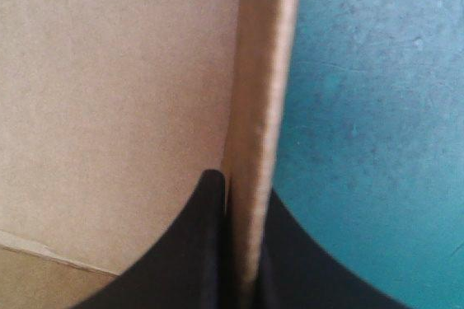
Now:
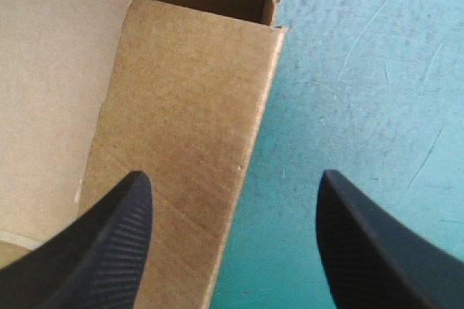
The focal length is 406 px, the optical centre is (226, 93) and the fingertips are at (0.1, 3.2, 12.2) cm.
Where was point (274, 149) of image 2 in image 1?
[338, 92]
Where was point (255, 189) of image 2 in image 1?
[312, 152]
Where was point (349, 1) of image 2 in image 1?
out of view
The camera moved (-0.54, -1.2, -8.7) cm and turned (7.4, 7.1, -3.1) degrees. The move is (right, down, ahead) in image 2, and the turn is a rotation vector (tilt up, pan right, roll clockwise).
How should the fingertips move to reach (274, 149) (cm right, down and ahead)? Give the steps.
Same point in image 1: (338, 92)
Lens distortion: small
Corrected for the turn = (338, 92) rotated by (-7.4, -7.1, 3.1) degrees = (285, 149)
Disparity in x = 285 - 274 = 11 px
Pixels from centre = 285 - 226 = 59 px
Depth = (focal length * move right - pixels from centre * move ahead) / disparity = (406 * (-0.54) - 59 * (-8.7)) / 11 = (-219.24 - (-513.3)) / 11 = 294.06 / 11 = 26.7 cm
Right of the camera = (x - centre x) * depth / focal length = (274 - 226) * 26.7 / 406 = 3.2 cm
Down from the camera = (y - centre y) * depth / focal length = (149 - 93) * 26.7 / 406 = 3.7 cm
Offset = (right, down, depth) - fingertips = (3.2, 3.7, 26.7) - (0.1, 3.2, 12.2) = (3.1, 0.5, 14.5) cm
Between the fingers? no
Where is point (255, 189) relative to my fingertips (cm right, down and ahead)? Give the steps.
Same point in image 1: (312, 152)
Lens distortion: small
Corrected for the turn = (312, 152) rotated by (-7.4, -7.1, 3.1) degrees = (257, 209)
Disparity in y = 209 - 189 = 20 px
Pixels from centre = 209 - 93 = 116 px
Depth = (focal length * move down - pixels from centre * move ahead) / disparity = (406 * (-1.2) - 116 * (-8.7)) / 20 = (-487.2 - (-1009.2)) / 20 = 522 / 20 = 26.1 cm
Right of the camera = (x - centre x) * depth / focal length = (255 - 226) * 26.1 / 406 = 1.9 cm
Down from the camera = (y - centre y) * depth / focal length = (189 - 93) * 26.1 / 406 = 6.2 cm
Offset = (right, down, depth) - fingertips = (1.9, 6.2, 26.1) - (0.1, 3.2, 12.2) = (1.8, 3.0, 13.9) cm
Between the fingers? no
